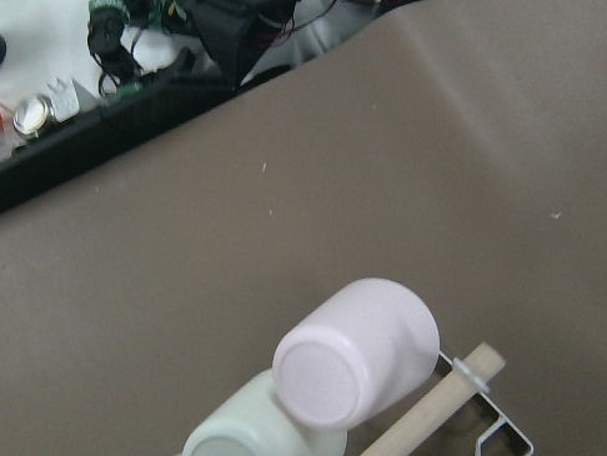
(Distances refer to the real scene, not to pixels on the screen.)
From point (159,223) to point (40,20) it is 16.4 in.
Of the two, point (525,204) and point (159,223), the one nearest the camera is point (525,204).
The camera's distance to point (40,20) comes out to 29.6 in.
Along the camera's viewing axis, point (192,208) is 19.9 in out.
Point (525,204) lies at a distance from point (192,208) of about 10.7 in.
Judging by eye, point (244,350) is 18.1 in from the camera.
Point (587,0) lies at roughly 18.6 in from the camera.
